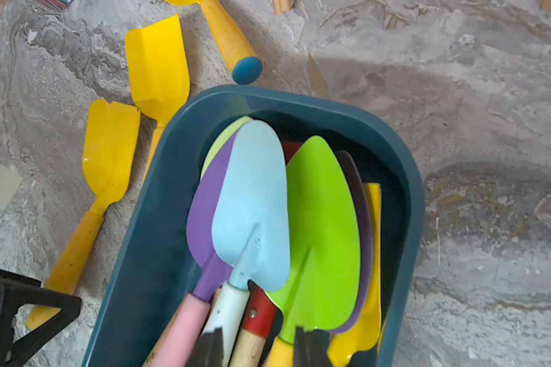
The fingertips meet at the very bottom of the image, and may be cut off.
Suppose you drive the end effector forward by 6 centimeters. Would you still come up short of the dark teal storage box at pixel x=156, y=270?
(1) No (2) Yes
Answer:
(2)
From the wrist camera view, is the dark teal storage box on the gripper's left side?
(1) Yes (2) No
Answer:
(1)
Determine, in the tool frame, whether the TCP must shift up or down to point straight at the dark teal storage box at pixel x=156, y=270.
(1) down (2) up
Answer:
(1)
